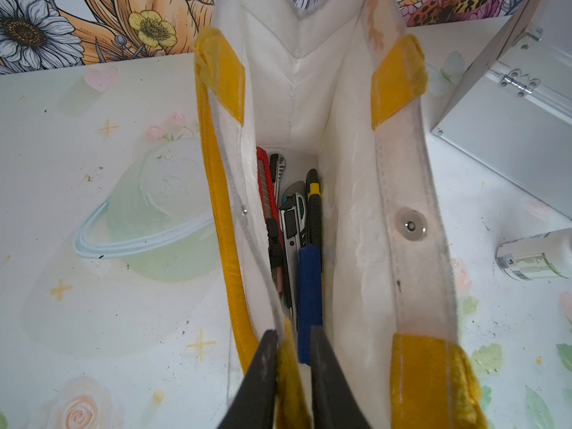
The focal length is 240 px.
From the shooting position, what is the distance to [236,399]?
6.5 centimetres

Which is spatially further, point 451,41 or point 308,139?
point 451,41

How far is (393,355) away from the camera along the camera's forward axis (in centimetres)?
11.9

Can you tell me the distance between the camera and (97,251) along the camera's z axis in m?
0.32

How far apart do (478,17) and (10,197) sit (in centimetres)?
84.9

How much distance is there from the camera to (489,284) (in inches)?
12.30

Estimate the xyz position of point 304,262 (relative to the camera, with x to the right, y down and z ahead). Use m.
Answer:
(0.021, 0.051, 0.275)

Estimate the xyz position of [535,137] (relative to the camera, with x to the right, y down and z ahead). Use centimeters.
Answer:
(32.1, -9.2, 29.2)

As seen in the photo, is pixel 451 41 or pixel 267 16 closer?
pixel 267 16

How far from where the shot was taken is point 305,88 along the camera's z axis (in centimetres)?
23.0

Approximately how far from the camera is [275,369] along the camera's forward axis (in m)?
0.08

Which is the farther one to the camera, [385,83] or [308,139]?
[308,139]

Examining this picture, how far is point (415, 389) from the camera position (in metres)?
0.11

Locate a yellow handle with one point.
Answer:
(220,178)

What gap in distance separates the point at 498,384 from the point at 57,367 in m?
0.51

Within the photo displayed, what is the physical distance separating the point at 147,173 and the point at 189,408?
10.99 inches

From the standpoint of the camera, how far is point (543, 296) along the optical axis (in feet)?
1.02

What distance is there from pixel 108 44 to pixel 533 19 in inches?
21.64
